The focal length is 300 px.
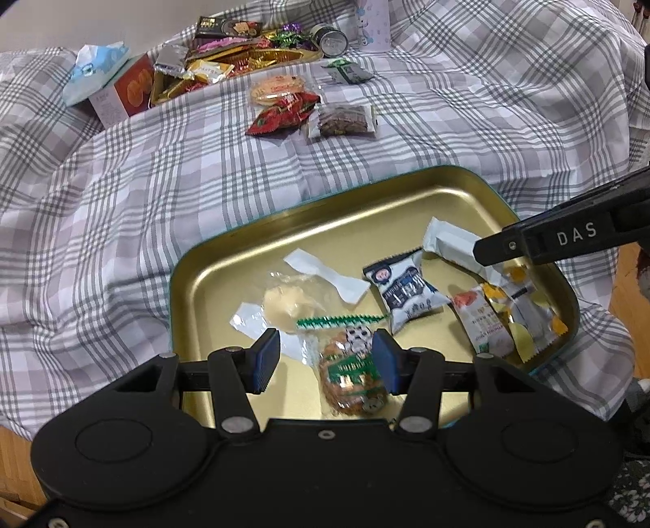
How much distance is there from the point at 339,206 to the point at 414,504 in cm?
25.7

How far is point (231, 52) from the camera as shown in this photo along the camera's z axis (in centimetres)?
39.6

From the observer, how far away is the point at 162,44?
41.7cm

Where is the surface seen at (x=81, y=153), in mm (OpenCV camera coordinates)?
(-379, -172, 324)

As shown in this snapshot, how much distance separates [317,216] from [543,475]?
26.1cm

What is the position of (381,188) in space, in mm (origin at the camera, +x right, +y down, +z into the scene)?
(51, -73, 277)

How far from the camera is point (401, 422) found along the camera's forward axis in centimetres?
6.1

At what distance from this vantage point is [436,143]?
299 millimetres

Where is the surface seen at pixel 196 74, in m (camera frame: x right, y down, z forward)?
(-0.212, -0.306, 0.382)

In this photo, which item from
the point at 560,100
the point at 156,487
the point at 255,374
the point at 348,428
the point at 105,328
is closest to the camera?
the point at 156,487

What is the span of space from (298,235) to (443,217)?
142 mm

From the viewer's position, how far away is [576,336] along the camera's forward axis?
0.630 feet

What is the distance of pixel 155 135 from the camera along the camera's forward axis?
0.365 meters

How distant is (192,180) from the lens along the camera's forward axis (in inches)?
11.75

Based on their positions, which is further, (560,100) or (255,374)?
(560,100)

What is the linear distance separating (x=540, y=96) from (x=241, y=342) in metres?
0.473

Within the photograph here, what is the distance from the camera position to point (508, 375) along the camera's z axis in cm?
7.7

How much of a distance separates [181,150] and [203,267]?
179mm

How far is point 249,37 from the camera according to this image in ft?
1.499

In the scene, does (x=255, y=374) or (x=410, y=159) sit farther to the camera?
(x=410, y=159)

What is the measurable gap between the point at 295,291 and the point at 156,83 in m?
0.437

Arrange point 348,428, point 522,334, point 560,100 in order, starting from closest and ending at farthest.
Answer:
point 348,428
point 522,334
point 560,100

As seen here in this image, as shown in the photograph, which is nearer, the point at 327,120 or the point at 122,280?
the point at 122,280
